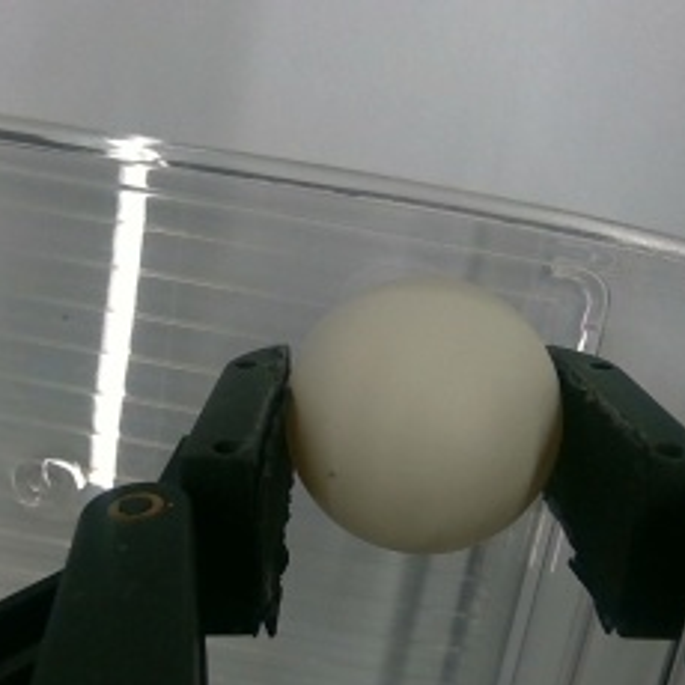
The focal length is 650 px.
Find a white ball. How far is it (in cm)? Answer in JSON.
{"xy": [424, 379], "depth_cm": 7.6}
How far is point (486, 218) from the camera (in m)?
0.153
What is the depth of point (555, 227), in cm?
15.3
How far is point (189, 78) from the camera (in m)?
0.148
